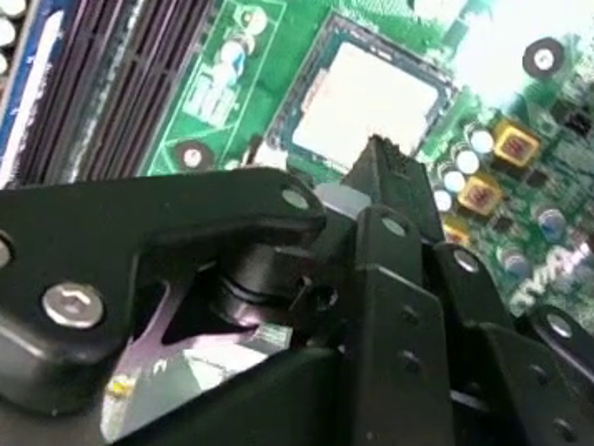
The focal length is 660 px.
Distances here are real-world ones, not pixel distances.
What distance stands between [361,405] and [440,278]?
52mm

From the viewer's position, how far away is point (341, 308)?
10.0cm

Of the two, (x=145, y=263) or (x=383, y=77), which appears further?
(x=383, y=77)

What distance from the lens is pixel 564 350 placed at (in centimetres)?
11.3

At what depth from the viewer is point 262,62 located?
186 millimetres

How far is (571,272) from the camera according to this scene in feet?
0.715

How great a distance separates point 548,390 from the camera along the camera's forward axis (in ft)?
0.302

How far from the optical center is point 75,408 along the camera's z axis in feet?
0.248

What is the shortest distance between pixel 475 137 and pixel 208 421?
13.9 centimetres

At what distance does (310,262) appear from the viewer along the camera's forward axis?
0.113m

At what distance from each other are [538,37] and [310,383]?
0.136 m

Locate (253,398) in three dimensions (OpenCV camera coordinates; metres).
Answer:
(-0.005, 0.020, 0.077)

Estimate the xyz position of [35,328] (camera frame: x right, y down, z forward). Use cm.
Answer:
(-2.7, 1.1, 7.0)

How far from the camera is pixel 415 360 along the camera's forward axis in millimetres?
85

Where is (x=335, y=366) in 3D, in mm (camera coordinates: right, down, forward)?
(5, 19, 87)

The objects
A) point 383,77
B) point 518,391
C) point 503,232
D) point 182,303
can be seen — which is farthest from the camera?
point 503,232

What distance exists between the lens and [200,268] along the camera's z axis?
0.115 meters

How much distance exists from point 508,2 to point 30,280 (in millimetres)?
147

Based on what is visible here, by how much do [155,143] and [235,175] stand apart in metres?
0.092

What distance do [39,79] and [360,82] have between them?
3.31 inches

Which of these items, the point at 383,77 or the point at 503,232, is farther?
the point at 503,232

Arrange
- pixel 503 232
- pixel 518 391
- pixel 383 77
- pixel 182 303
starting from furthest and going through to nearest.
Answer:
1. pixel 503 232
2. pixel 383 77
3. pixel 182 303
4. pixel 518 391
